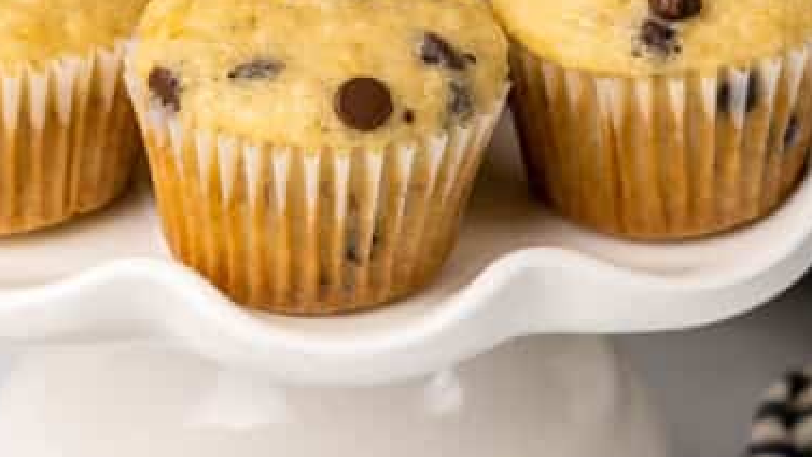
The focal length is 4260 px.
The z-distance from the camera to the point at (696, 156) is 75.7 cm.
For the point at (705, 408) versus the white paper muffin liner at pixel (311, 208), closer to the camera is the white paper muffin liner at pixel (311, 208).
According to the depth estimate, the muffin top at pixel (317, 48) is 73.7 cm from the camera.
